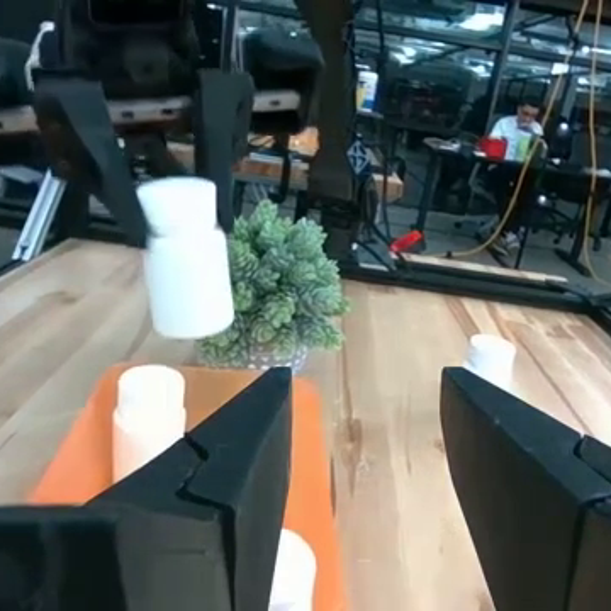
Q: Judging sizes from this photo as if everything were the same distance away, would you overestimate or underestimate the size of the plant relative to the bottle at <187, 274>?
A: Underestimate.
Q: Assuming the bottle at <187, 274> and the plant were identical in real size, which would cover more pixels, the plant or the bottle at <187, 274>?
A: The bottle.
Q: Which side of the bottle at <187, 274>, left or right in the image, would need padding to protect it from a sideways knock against the plant?
A: Right.
Q: If the photo were rotated a quarter turn counterclockwise, would the bottle at <187, 274> end up nearer the bottom or top?
A: Bottom.
